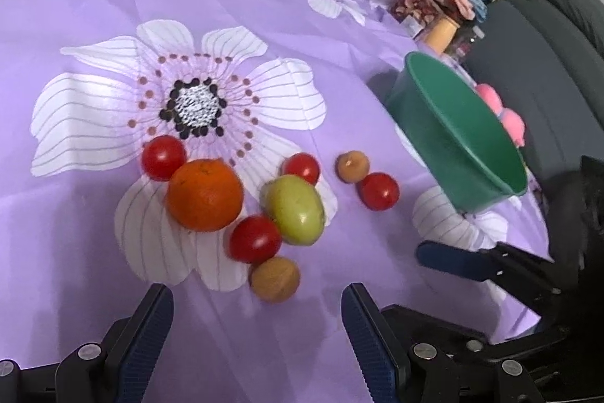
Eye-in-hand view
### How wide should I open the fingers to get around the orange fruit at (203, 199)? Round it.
0.04 m.

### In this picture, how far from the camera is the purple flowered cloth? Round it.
0.12 m.

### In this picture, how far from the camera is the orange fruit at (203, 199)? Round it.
0.16 m.

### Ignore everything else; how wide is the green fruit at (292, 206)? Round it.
0.03 m.

